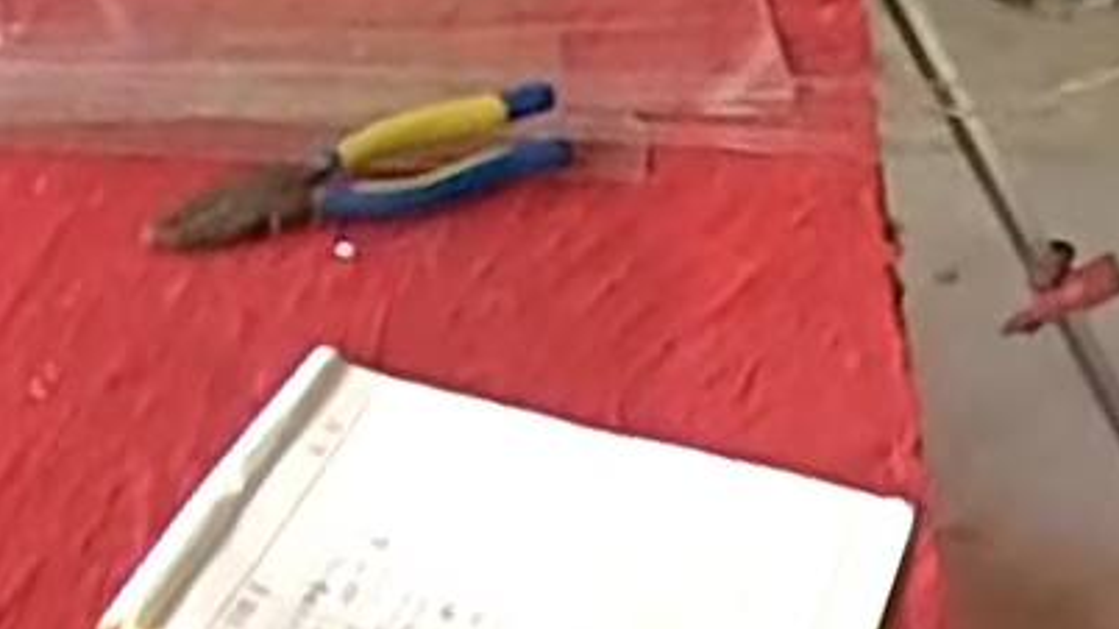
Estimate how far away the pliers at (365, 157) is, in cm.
91.8
